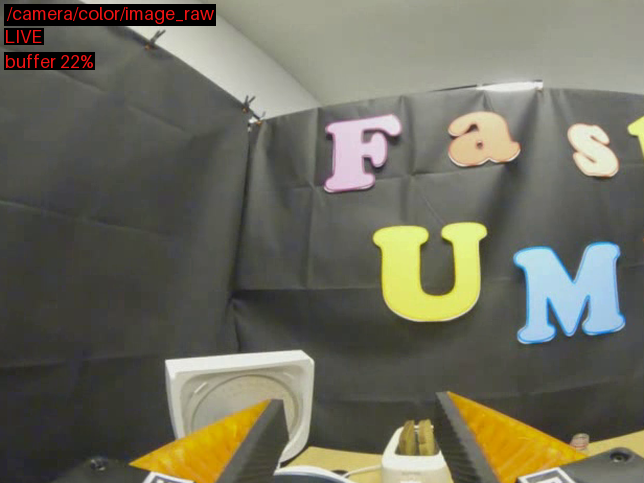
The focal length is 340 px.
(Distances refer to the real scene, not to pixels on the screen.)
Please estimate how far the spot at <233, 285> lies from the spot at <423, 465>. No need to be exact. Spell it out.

Ninety-five centimetres

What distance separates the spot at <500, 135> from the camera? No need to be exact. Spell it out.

Ninety-nine centimetres

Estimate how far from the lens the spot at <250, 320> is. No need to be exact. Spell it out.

One hundred fourteen centimetres

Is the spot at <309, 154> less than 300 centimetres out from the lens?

Yes

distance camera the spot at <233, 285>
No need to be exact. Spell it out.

One hundred twenty-two centimetres

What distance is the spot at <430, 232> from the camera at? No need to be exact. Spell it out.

One hundred centimetres

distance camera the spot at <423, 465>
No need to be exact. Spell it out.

Forty-seven centimetres

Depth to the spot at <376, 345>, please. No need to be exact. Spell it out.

Ninety-five centimetres

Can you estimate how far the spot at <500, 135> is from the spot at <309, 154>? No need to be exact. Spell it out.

Seventy-four centimetres

